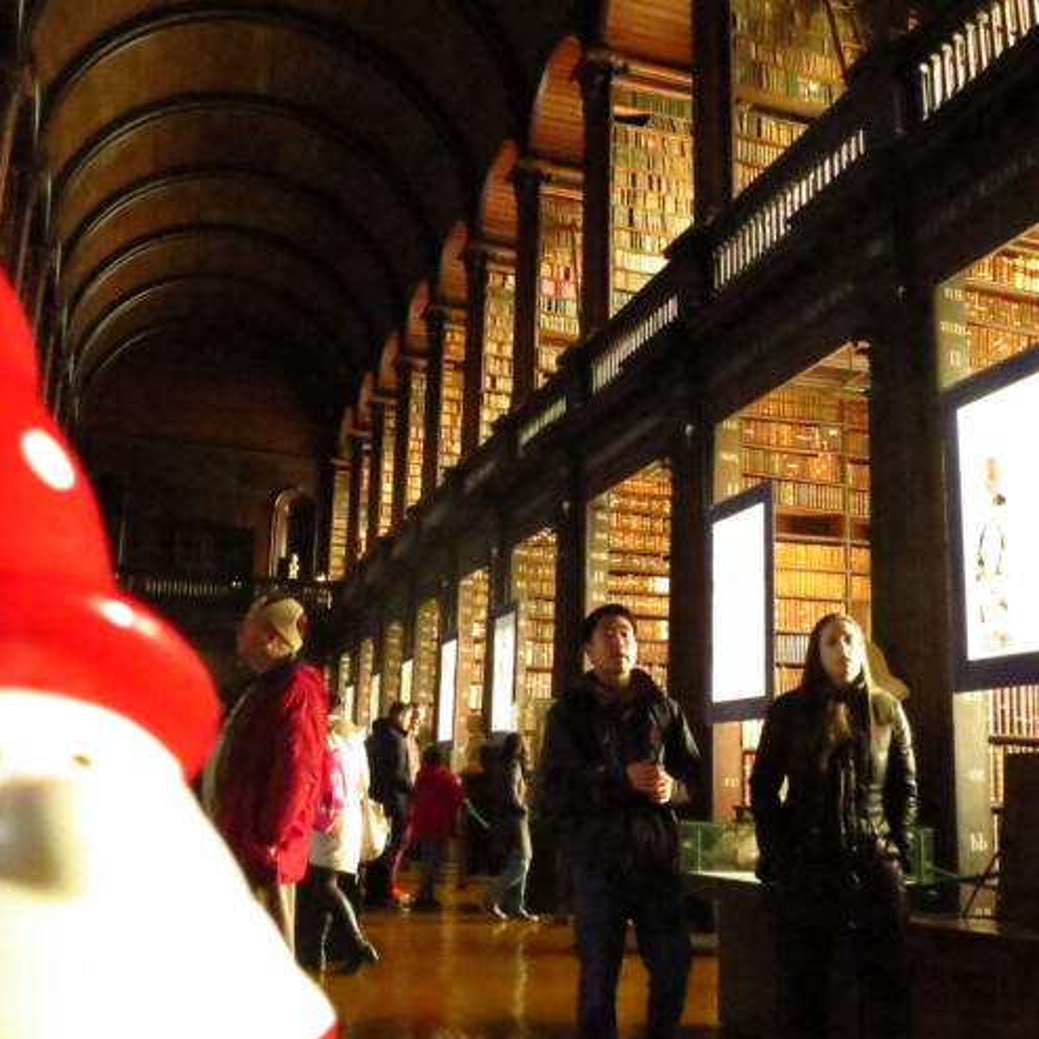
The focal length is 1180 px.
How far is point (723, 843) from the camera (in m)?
4.414
